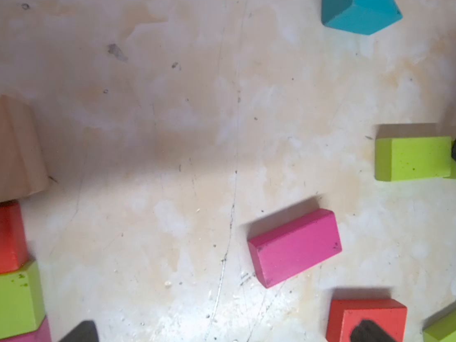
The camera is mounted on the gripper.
- In this wrist-camera shot, is the magenta brick at (x=287, y=250) to the right or the left of the blue brick at (x=359, y=5)?
- Left
- Against the blue brick at (x=359, y=5), is the magenta brick at (x=287, y=250) down or up in the picture?
- Down
